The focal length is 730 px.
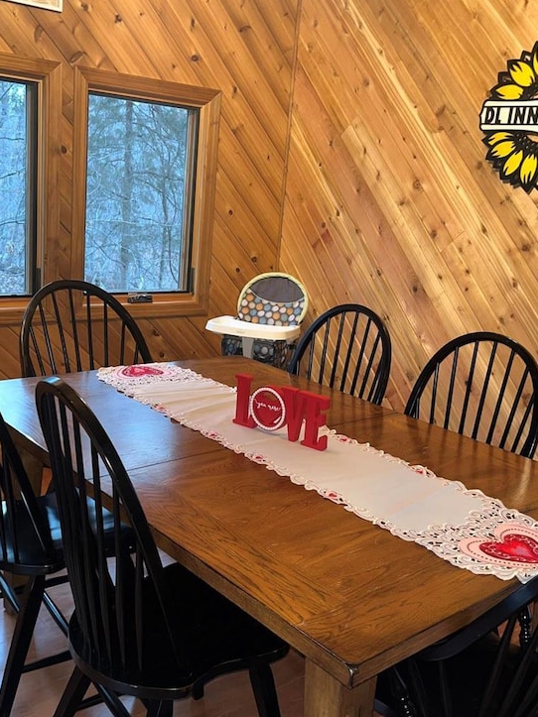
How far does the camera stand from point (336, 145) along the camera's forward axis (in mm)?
4133

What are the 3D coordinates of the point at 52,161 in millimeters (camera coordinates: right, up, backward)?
(-1030, 938, -3509)

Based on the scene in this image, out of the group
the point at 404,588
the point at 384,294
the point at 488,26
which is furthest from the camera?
the point at 384,294

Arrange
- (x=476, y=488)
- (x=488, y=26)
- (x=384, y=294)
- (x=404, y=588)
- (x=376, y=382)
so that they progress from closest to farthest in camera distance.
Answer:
(x=404, y=588) < (x=476, y=488) < (x=376, y=382) < (x=488, y=26) < (x=384, y=294)

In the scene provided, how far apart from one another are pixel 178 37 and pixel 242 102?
20.0 inches

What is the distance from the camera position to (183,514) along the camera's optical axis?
1586 mm

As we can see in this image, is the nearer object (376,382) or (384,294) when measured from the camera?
(376,382)

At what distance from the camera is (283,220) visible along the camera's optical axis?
176 inches

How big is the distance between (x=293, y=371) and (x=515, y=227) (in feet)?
4.21

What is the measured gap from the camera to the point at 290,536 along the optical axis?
4.98 feet

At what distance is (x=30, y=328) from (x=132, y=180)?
1423 mm

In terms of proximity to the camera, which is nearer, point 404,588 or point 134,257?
point 404,588

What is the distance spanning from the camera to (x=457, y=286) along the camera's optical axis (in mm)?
3609

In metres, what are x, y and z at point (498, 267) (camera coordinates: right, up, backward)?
(1.07, 0.43, -3.43)

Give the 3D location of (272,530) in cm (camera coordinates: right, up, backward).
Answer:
(1, -36, -154)

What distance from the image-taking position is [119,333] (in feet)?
12.8

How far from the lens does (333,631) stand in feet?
3.92

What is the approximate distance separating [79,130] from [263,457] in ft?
7.60

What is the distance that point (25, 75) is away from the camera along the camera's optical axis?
11.1 ft

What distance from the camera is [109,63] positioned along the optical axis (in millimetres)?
3597

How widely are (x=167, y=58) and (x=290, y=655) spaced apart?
2.92 m

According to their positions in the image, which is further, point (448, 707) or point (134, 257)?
point (134, 257)

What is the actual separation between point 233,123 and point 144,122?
1.72ft
